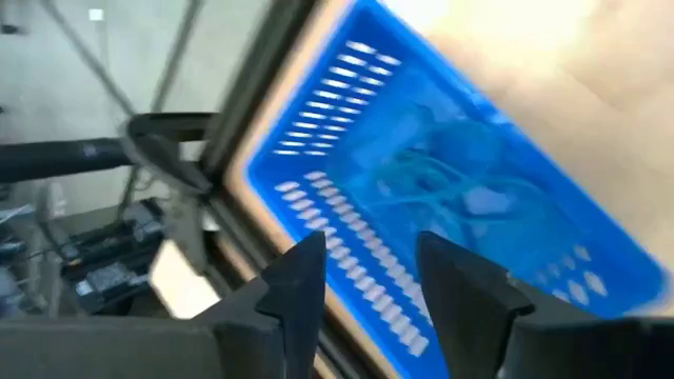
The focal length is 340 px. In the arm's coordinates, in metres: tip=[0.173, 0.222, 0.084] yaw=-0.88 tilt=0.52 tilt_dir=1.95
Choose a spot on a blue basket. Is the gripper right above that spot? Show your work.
Blue basket: at (394, 158)
Spot straight below the gripper: (440, 198)
Error right in the image ≈ -0.028 m
Error up in the image ≈ 0.022 m
Image right, in the arm's axes = (cos(yaw), sin(yaw)) = (cos(-0.88), sin(-0.88)) = (0.637, -0.771)
Image up, in the arm's axes = (-sin(yaw), cos(yaw)) = (0.771, 0.637)
Move = error right × image right + error up × image up = -0.028 × (0.637, -0.771) + 0.022 × (0.771, 0.637) = (-0.001, 0.036) m
Goal = tip + move = (0.173, 0.222) + (-0.001, 0.036) = (0.172, 0.258) m
Length of the move = √((-0.001)² + 0.036²) = 0.036 m
Lined up (within 0.02 m)? 0.036 ≥ 0.02, so no
